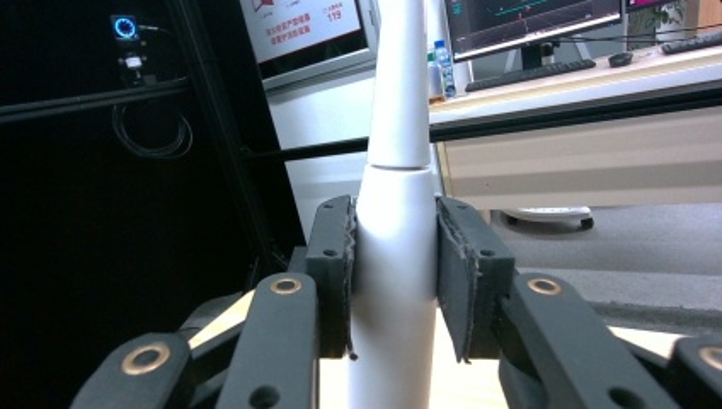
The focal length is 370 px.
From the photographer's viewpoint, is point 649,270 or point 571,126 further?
point 649,270

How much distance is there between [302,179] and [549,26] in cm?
113.0

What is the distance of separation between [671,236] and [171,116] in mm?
1923

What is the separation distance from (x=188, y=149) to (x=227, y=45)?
1.277 feet

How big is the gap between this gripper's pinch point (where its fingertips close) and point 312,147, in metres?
1.13

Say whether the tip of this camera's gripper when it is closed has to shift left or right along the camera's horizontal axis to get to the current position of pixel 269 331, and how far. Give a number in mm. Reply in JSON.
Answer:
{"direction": "left", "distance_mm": 23}

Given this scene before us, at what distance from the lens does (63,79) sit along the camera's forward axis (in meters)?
1.02

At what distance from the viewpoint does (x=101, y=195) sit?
3.642ft

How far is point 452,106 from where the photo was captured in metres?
1.18

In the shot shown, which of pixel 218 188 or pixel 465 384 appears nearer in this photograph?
pixel 465 384

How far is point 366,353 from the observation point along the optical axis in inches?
4.16

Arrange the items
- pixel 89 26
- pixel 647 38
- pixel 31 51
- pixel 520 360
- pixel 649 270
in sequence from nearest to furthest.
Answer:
pixel 520 360
pixel 31 51
pixel 89 26
pixel 649 270
pixel 647 38

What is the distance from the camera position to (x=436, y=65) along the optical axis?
4.213 feet

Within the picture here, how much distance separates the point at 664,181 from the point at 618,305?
402 millimetres

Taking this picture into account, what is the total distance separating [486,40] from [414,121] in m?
1.58

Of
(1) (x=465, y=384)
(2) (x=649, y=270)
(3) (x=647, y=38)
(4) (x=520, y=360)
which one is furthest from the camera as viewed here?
(3) (x=647, y=38)

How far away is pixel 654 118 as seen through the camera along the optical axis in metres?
1.01

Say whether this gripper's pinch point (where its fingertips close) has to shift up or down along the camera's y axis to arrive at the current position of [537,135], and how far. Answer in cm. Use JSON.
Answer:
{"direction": "up", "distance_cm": 22.4}

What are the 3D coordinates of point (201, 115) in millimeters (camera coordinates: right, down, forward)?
(-581, -327, 1354)

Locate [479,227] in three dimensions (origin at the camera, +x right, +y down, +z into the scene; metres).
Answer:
(0.028, 0.006, 0.088)

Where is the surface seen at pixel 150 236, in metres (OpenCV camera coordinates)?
(-0.700, 0.106, 1.230)

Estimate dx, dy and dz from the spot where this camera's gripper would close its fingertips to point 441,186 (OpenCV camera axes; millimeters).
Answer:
(297, -73, 1278)

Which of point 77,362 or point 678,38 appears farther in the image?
point 678,38

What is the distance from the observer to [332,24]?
4.260 feet

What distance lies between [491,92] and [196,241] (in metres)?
1.17

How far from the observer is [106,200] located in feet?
3.68

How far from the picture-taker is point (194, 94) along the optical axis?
52.37 inches
